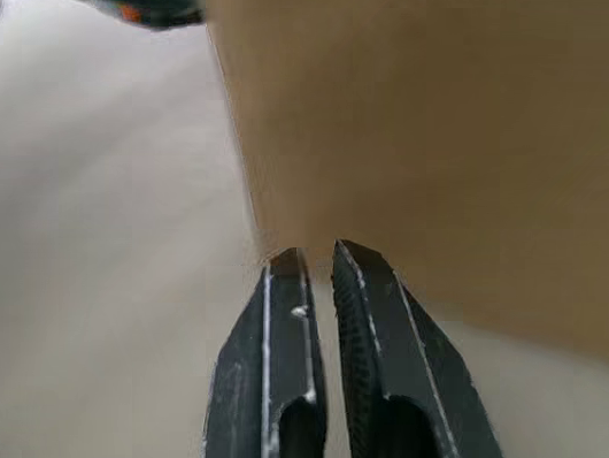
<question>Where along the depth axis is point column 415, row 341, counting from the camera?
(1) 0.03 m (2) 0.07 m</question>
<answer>2</answer>
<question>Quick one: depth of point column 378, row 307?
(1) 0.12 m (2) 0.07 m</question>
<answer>2</answer>
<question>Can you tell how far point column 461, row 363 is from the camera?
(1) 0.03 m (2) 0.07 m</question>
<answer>2</answer>
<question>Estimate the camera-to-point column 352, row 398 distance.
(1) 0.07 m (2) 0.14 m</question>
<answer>1</answer>
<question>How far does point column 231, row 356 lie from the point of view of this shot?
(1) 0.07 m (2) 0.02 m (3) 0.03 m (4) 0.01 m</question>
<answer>1</answer>
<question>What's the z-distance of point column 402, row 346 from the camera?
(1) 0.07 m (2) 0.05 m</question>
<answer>1</answer>
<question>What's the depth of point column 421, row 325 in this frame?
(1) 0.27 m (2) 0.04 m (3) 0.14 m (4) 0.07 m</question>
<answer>4</answer>
